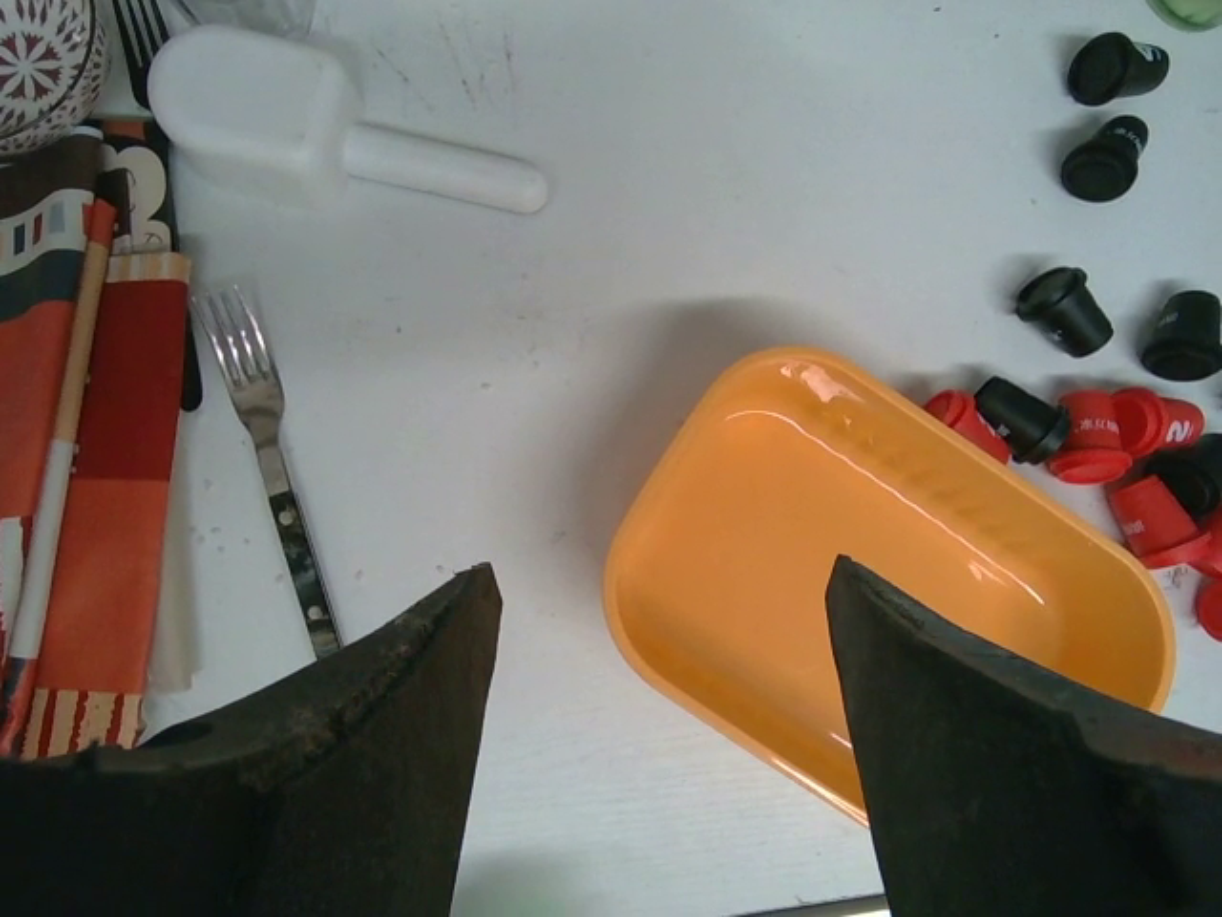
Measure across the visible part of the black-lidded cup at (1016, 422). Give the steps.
Real size ≈ 4.5 cm
Endpoints: (977, 405), (1062, 443)
Apparent size = √((1062 − 977)² + (443 − 405)²) = 93 px
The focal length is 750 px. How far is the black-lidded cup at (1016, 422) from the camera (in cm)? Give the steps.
Distance = focal length × real size / apparent size = 750 × 4.5 / 93 = 36.3 cm
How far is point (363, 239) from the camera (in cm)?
37.5
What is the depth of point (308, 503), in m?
0.359
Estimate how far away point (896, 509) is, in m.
0.387
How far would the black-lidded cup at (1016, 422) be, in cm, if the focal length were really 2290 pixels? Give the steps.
Distance = focal length × real size / apparent size = 2290 × 4.5 / 93 = 110.8 cm
